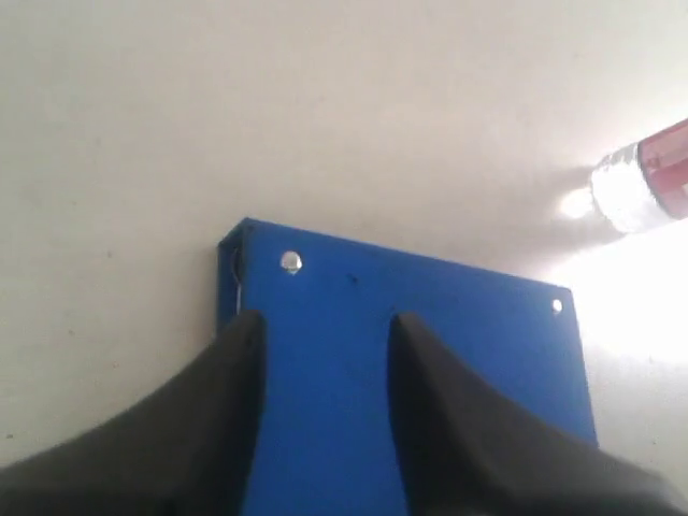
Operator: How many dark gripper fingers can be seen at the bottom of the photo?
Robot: Two
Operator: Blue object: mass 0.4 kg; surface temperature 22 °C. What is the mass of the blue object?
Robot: 0.4 kg
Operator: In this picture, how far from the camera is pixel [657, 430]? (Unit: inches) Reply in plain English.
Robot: Pixel [657, 430] is at a depth of 12.3 in.
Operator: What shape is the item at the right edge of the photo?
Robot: It looks cylindrical.
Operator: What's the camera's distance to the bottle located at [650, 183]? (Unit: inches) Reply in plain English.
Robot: Measured from the camera, the bottle located at [650, 183] is 13.9 in away.
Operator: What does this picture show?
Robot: Dark gripper fingers reach over a blue object with metal fasteners on a pale surface, with a red and silvery item off to the right.
